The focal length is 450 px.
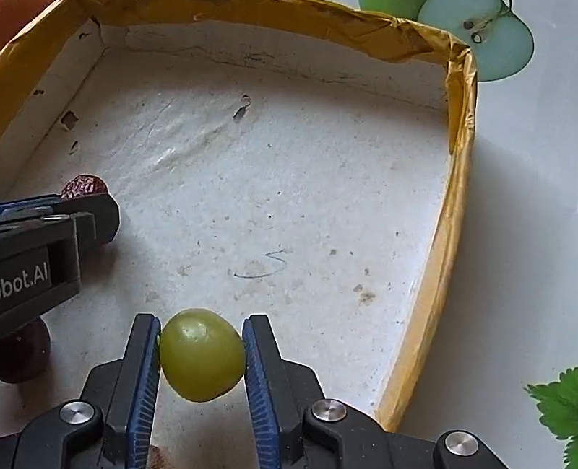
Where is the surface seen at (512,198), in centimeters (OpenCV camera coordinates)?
(8.6, -1.2, 15.4)

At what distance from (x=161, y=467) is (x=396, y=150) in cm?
13.5

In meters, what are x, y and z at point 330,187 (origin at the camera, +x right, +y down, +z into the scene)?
(0.015, -0.017, 0.162)

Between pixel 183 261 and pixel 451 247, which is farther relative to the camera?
pixel 183 261

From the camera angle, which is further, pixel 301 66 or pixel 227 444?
pixel 301 66

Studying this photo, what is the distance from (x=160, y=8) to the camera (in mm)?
175

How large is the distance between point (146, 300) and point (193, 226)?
0.106ft

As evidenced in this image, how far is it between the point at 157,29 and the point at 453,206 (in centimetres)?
15.4

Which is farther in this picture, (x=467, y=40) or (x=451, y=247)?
(x=467, y=40)

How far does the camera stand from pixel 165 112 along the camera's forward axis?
186 millimetres

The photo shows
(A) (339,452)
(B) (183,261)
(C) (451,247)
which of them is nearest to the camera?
(A) (339,452)

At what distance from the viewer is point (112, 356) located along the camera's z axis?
5.69 inches

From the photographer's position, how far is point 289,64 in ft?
0.592

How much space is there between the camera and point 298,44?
0.172m

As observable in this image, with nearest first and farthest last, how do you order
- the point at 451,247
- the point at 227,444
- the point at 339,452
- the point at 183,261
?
the point at 339,452 < the point at 451,247 < the point at 227,444 < the point at 183,261

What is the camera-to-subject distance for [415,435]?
0.415 feet

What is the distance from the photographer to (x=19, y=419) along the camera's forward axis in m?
0.136

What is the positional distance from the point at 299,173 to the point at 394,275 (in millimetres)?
52

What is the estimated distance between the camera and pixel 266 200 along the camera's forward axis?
163mm

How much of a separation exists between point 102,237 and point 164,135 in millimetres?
59

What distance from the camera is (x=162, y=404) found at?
13.6 cm

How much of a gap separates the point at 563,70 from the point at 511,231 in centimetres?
8.6

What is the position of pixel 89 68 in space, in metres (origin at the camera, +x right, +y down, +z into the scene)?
(-0.100, -0.086, 0.202)
